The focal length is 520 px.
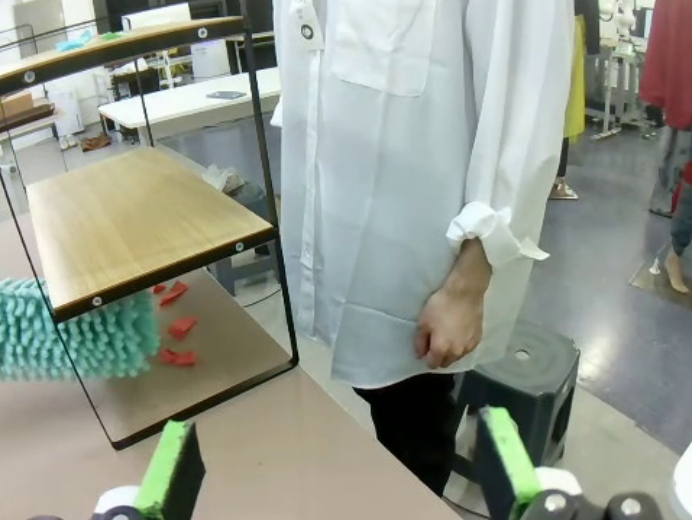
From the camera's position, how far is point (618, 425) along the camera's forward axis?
141.7cm

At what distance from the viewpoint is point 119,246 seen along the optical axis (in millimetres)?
443

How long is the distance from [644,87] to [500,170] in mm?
1748

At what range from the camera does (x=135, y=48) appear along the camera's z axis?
1.073ft

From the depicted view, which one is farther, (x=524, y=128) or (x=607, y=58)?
(x=607, y=58)

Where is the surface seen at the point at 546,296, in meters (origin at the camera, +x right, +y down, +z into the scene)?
(0.839, 0.146, 2.069)

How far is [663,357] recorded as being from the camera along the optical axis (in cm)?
165.5

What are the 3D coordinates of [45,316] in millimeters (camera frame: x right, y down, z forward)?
(-268, 49, 412)

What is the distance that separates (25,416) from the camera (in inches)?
18.61

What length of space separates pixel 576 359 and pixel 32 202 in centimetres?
116.4

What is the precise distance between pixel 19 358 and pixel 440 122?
48.9 cm

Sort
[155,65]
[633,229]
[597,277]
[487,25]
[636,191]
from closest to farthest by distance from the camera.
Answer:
1. [487,25]
2. [597,277]
3. [633,229]
4. [636,191]
5. [155,65]

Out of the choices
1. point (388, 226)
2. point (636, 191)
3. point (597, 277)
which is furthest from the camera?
point (636, 191)

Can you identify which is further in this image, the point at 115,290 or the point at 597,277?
the point at 597,277

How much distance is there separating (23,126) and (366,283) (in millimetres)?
2066

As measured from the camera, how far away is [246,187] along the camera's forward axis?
237.2 cm

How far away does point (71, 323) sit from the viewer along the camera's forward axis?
16.56 inches

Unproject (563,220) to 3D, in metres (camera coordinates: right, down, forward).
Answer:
(1.177, -0.216, 2.648)

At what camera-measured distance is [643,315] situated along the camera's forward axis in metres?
1.882

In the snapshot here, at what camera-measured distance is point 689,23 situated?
60.26 inches

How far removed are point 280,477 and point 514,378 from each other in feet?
2.671

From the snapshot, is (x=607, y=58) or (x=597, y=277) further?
(x=607, y=58)

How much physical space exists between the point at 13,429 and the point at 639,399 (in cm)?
171.0
